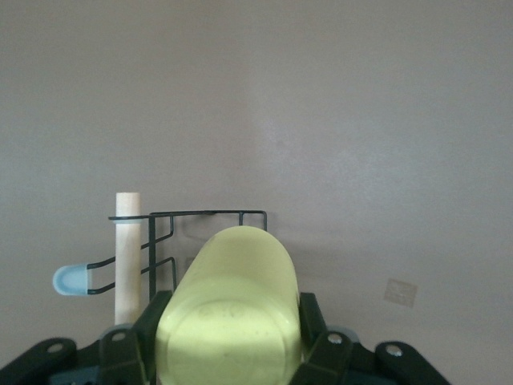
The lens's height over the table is 337 mm.
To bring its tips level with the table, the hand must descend 174 mm.
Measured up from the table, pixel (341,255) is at 0 mm.
